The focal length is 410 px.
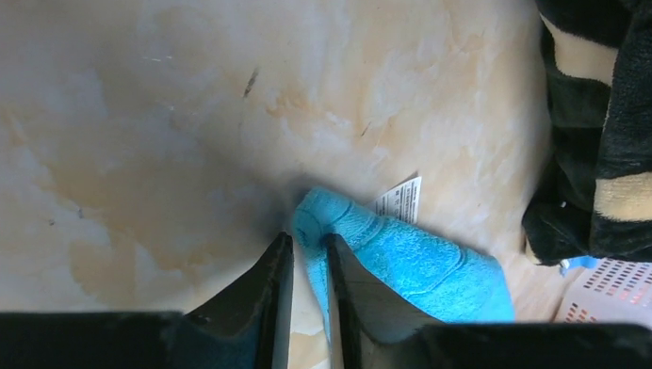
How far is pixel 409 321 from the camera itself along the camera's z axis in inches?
2.92

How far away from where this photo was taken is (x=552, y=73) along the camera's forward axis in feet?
0.75

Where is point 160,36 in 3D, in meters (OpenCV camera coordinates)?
(-0.039, -0.035, 0.094)

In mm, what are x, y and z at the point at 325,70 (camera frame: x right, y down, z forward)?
(0, -37, 133)

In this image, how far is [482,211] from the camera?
27.0cm

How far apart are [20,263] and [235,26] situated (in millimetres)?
78

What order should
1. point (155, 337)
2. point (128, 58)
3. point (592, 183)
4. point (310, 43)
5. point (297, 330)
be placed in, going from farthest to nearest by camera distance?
point (592, 183), point (297, 330), point (310, 43), point (128, 58), point (155, 337)

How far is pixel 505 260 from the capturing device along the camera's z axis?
35.0 cm

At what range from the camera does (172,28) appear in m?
0.10

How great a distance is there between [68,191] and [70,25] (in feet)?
0.12

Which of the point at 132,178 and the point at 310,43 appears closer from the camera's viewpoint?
the point at 132,178

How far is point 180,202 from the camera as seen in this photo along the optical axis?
0.12 metres

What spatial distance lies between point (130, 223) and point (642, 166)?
0.771 ft

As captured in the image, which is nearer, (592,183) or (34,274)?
(34,274)

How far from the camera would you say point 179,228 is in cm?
11.9

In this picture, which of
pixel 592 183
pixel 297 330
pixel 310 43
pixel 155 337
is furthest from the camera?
pixel 592 183

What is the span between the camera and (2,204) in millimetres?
85

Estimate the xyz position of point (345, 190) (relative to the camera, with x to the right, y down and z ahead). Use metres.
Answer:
(0.008, 0.002, 0.164)

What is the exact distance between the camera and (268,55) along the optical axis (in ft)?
0.38

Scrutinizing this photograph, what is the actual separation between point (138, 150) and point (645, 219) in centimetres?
26.2

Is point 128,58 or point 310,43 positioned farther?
point 310,43

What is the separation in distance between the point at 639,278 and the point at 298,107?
2.170 ft

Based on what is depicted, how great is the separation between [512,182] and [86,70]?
269mm
